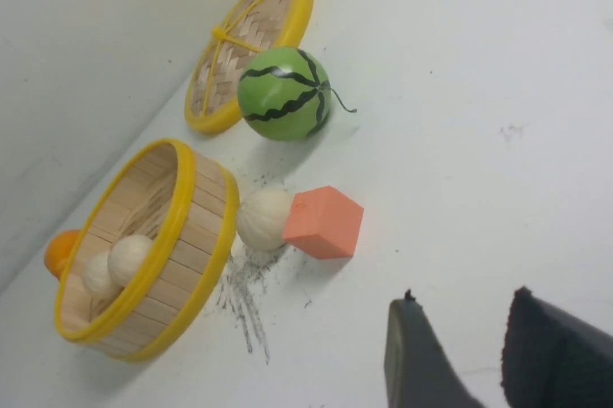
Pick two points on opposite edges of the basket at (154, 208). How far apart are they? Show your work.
Physical span: about 20.3 cm
Edge pixels: (82, 344), (218, 164)
Span in pixels = sqrt((218 - 82)^2 + (344 - 164)^2) = 226 px
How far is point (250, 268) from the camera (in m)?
0.423
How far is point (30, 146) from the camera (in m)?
0.847
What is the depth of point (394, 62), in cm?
39.5
